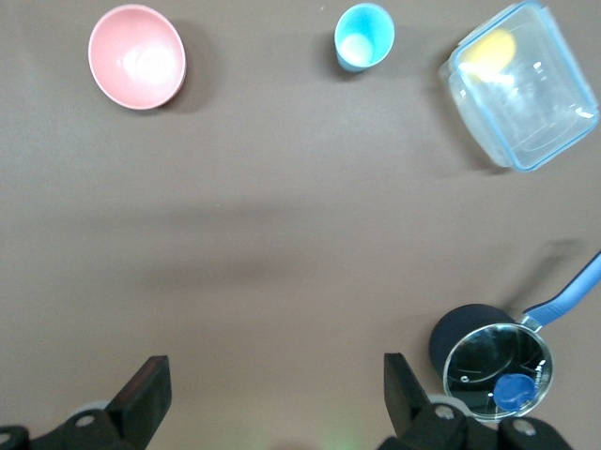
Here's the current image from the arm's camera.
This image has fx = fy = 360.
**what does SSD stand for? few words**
Solid-state drive

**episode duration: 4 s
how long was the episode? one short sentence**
The episode lasted 4 seconds.

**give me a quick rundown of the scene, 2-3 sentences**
A plain grey-brown surface has a few kitchen items spread around its edges. There's a pink bowl and a light blue cup toward the top, a clear container with something yellow inside at the top right, and a dark pan with a glass lid and blue handle at the lower right. Two black gripper fingers show along the bottom edge.

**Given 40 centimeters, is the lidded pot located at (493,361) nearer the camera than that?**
No

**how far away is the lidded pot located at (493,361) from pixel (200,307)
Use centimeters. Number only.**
51

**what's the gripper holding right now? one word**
Nothing

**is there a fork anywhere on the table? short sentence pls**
No, there's no fork in view.

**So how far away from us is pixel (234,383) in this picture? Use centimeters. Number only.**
66

